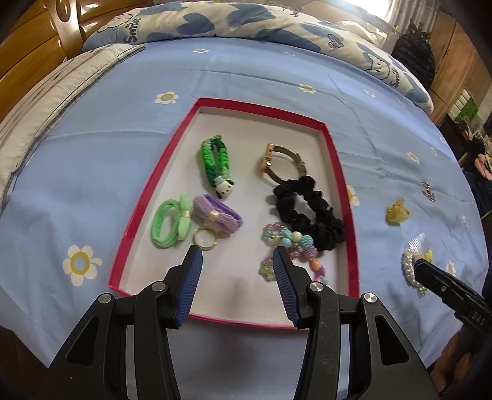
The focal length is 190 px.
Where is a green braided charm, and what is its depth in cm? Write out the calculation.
Location: (217, 172)
Endpoints: (204, 170), (229, 164)
Apparent size = sqrt((229 - 204)**2 + (170 - 164)**2) = 26 px
True size ~ 3.0 cm
Depth = focal length * true size / apparent size = 190 * 3.0 / 26 = 21.9 cm
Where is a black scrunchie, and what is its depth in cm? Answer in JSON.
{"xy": [327, 232], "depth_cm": 17.4}
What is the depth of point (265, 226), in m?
0.19
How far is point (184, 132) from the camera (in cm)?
24.4
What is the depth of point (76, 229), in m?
0.16
